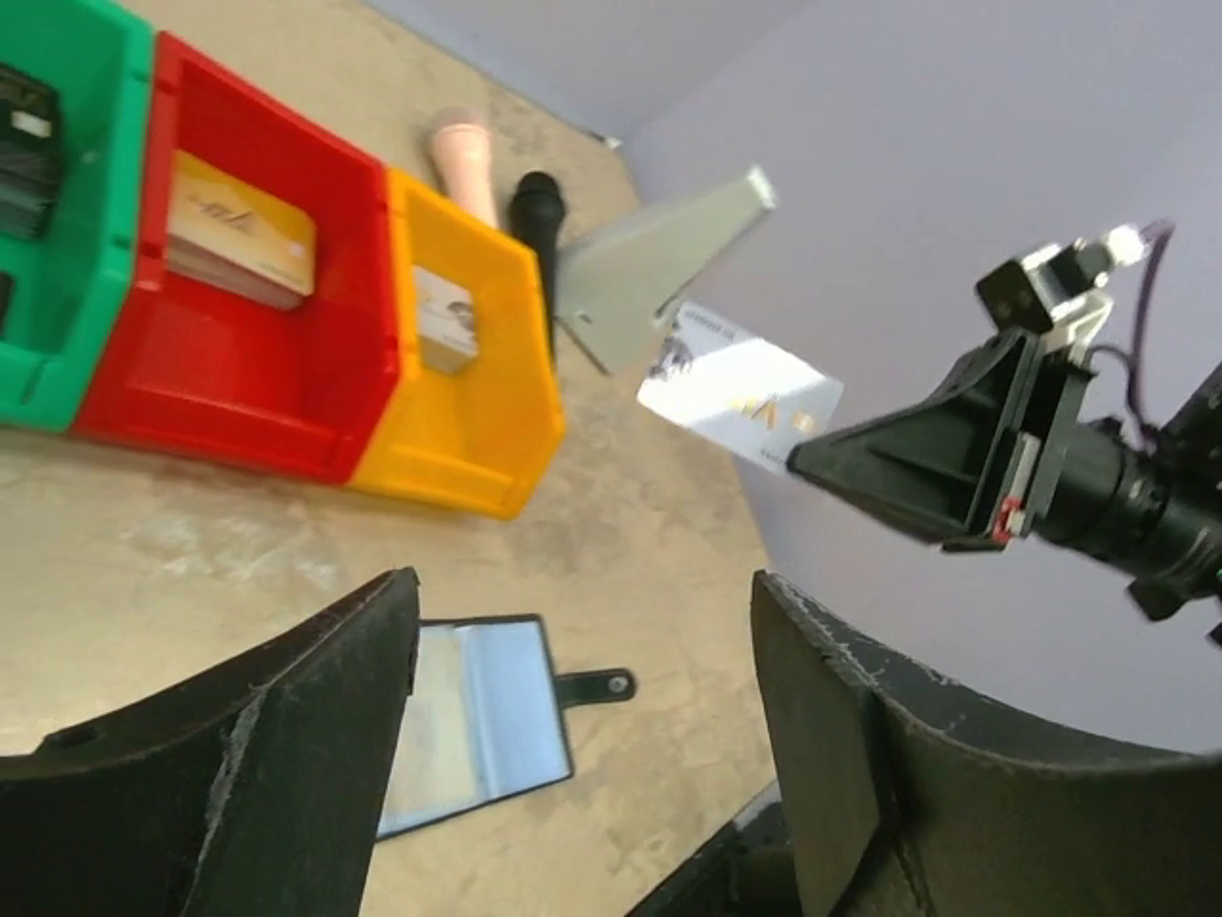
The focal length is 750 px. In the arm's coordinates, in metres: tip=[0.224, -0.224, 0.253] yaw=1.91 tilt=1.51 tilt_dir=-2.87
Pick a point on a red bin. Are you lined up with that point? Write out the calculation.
Red bin: at (210, 373)
Going straight down, the gripper lands at: (111, 783)
Error right in the image ≈ -0.026 m (as if seen from straight overhead; perspective puts the point's pixel right of the landing spot)
Error up in the image ≈ 0.188 m
Image right, in the arm's axes = (cos(yaw), sin(yaw)) = (cos(1.91), sin(1.91)) = (-0.333, 0.943)
Image up, in the arm's axes = (-sin(yaw), cos(yaw)) = (-0.943, -0.333)
Move = error right · image right + error up · image up = -0.026 · (-0.333, 0.943) + 0.188 · (-0.943, -0.333) = (-0.169, -0.087) m
Goal = tip + move = (0.224, -0.224) + (-0.169, -0.087) = (0.055, -0.311) m
Distance to move = √((-0.169)² + (-0.087)²) = 0.190 m
Lined up (within 0.02 m)? 0.190 ≥ 0.02, so no
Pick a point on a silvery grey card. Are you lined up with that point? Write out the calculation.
Silvery grey card: at (722, 383)
Going straight down, the gripper lands at: (111, 783)
Error right in the image ≈ 0.124 m
Error up in the image ≈ 0.162 m
Image right, in the arm's axes = (cos(yaw), sin(yaw)) = (cos(1.91), sin(1.91)) = (-0.333, 0.943)
Image up, in the arm's axes = (-sin(yaw), cos(yaw)) = (-0.943, -0.333)
Move = error right · image right + error up · image up = 0.124 · (-0.333, 0.943) + 0.162 · (-0.943, -0.333) = (-0.194, 0.063) m
Goal = tip + move = (0.224, -0.224) + (-0.194, 0.063) = (0.030, -0.161) m
Distance to move = √((-0.194)² + 0.063²) = 0.204 m
Lined up (within 0.02 m)? 0.204 ≥ 0.02, so no
